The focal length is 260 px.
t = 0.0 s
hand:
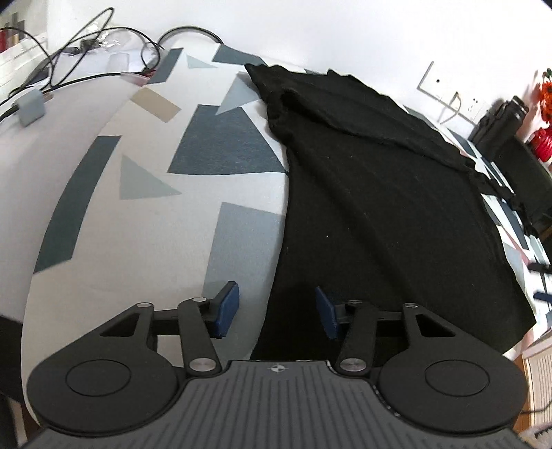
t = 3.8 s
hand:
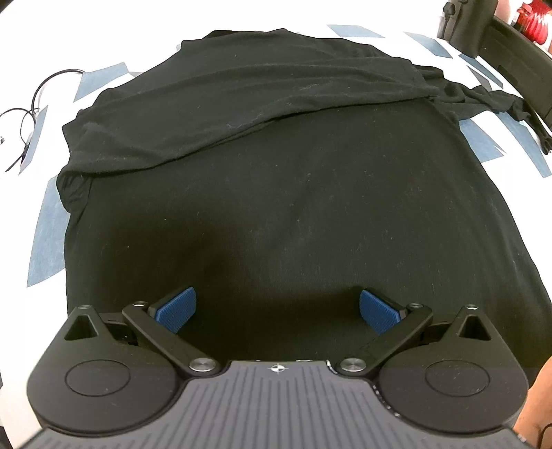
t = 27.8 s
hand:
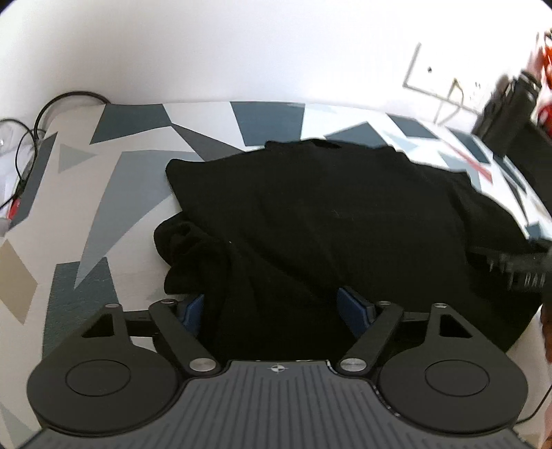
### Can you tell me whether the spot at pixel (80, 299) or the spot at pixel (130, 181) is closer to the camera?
The spot at pixel (80, 299).

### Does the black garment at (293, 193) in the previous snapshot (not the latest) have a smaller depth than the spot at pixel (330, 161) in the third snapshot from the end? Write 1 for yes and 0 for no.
1

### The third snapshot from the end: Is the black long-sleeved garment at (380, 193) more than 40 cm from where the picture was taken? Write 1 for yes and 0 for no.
0

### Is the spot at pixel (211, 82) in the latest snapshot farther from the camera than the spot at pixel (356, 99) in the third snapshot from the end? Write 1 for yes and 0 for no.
0

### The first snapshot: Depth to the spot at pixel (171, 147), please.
Approx. 20.9 cm.

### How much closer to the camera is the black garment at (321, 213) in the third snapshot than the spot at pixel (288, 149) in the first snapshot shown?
6.1 cm.

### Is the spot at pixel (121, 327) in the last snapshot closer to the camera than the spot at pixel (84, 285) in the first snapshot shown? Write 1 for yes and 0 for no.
1

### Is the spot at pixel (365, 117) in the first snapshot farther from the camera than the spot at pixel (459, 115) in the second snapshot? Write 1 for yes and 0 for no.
1

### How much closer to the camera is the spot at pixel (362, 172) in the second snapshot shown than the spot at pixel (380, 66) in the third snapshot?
17.8 cm.

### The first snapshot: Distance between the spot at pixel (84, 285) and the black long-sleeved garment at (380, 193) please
Approx. 26.3 cm.

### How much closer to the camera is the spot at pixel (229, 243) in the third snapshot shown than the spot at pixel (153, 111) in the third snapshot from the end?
7.6 cm.

